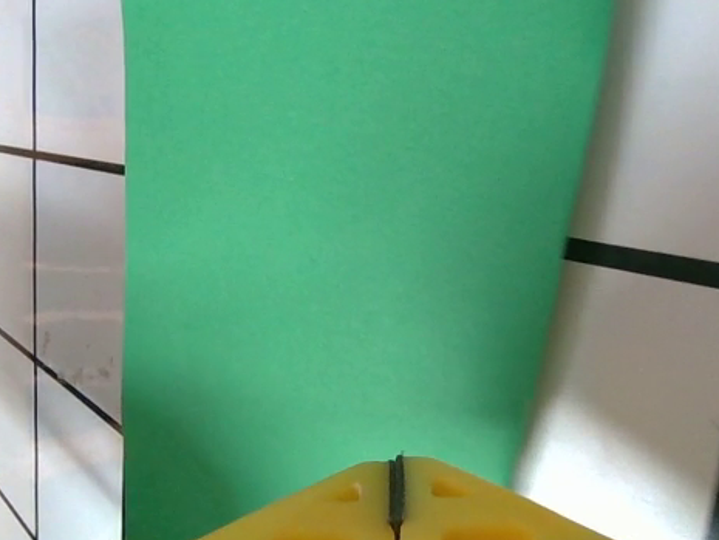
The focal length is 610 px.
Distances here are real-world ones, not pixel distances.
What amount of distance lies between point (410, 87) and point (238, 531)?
0.282ft

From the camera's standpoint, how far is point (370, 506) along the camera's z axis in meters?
0.07

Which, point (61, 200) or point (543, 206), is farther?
point (61, 200)

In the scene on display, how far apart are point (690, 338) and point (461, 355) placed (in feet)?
0.14

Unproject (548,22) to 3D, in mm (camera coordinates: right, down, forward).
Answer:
(32, -42, 102)

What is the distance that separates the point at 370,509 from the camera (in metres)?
0.07

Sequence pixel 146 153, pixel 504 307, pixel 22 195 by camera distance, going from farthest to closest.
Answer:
pixel 22 195 > pixel 146 153 > pixel 504 307

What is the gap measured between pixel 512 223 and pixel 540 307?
0.053 ft

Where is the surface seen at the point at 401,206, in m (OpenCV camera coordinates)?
(0.009, -0.013, 0.127)

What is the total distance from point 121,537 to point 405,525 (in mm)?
218

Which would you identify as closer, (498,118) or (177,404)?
(498,118)

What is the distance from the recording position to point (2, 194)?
12.82 inches

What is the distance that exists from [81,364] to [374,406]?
17.6 cm

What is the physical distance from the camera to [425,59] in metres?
0.12

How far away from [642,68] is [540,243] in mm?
33

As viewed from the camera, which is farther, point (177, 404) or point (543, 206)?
point (177, 404)

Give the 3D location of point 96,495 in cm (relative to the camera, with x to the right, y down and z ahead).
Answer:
(-11.2, 9.6, 26.3)

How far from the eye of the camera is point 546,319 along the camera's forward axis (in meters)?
0.11

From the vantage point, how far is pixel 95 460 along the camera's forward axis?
0.26 m

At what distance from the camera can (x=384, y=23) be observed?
12.0cm

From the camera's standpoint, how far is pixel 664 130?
0.305ft

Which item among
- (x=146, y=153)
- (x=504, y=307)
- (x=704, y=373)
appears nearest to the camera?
(x=704, y=373)

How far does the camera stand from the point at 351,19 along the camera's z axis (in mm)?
123
